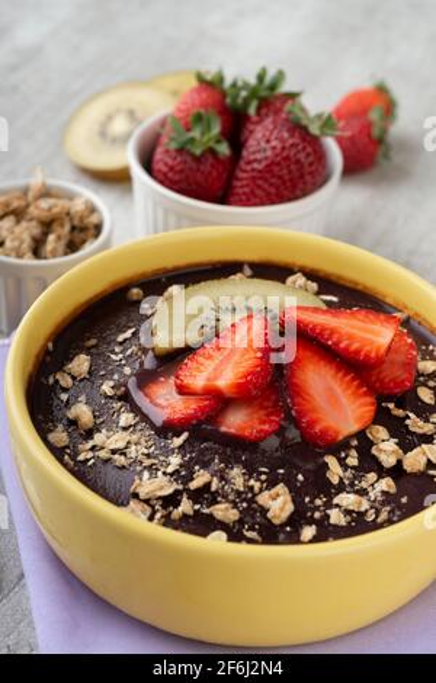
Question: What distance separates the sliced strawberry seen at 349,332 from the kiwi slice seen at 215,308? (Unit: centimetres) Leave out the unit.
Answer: 5

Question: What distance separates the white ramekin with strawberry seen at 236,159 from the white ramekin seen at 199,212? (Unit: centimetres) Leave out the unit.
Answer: 3

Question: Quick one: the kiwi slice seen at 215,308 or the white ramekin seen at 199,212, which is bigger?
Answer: white ramekin

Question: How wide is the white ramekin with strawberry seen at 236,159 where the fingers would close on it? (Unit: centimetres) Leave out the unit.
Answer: 8

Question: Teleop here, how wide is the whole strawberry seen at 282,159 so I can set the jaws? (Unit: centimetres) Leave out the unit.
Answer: 3

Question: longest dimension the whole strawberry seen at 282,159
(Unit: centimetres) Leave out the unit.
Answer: 5

